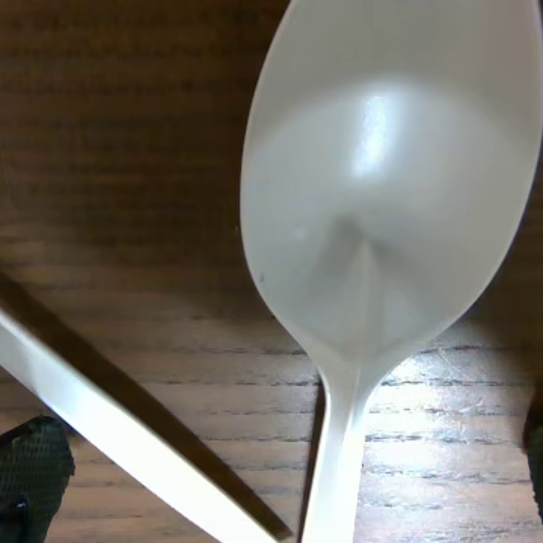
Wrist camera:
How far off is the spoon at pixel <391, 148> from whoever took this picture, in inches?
The spoon at pixel <391, 148> sits about 2.7 inches away.
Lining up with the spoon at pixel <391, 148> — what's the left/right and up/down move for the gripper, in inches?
Move the gripper 0.6 inches right and 2.3 inches up.
